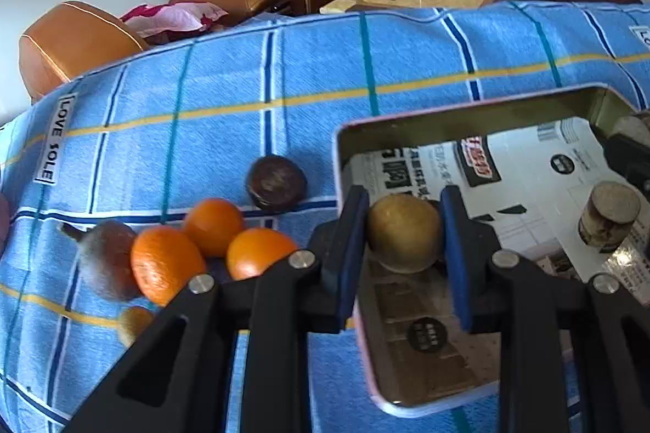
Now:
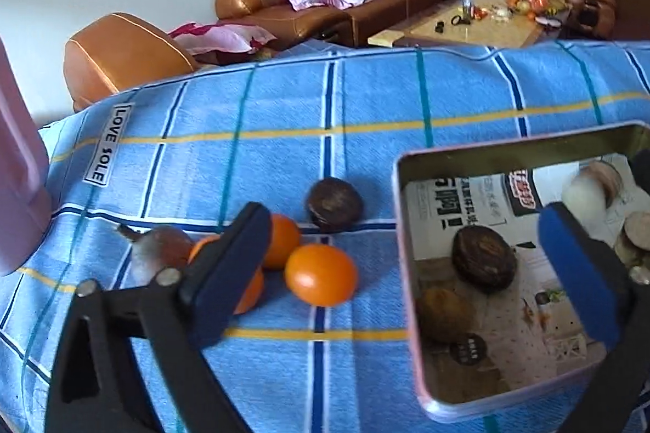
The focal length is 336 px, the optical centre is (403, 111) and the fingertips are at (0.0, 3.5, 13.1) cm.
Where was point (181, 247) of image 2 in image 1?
[123, 242]
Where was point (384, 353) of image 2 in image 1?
[337, 343]
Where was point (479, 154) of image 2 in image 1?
[428, 121]
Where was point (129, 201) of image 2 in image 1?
[77, 198]
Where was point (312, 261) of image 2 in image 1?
[254, 247]
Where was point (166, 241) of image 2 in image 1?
[108, 237]
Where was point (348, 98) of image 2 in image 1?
[288, 69]
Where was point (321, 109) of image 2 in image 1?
[260, 82]
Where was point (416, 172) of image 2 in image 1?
[359, 144]
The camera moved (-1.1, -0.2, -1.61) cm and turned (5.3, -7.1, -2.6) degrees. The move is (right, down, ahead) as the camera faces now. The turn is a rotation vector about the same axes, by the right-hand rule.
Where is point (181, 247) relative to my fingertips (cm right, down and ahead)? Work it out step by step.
Same point in image 1: (123, 242)
Lens distortion: too large to triangulate
Estimated depth ≈ 15.3 cm
Right of the camera ≈ -13.0 cm
Down from the camera ≈ 8.0 cm
Offset = (right, down, depth) − fingertips = (-13.0, 8.0, 15.3) − (0.0, 3.5, 13.1) = (-13.0, 4.5, 2.2) cm
Between the fingers? no
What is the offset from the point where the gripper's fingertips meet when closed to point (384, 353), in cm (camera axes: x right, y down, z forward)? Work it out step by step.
Same point in image 1: (337, 343)
Lens distortion: too large to triangulate
Estimated depth ≈ 13.7 cm
Right of the camera ≈ -1.0 cm
Down from the camera ≈ 12.2 cm
Offset = (right, down, depth) − fingertips = (-1.0, 12.2, 13.7) − (0.0, 3.5, 13.1) = (-1.0, 8.7, 0.6) cm
Between the fingers? no
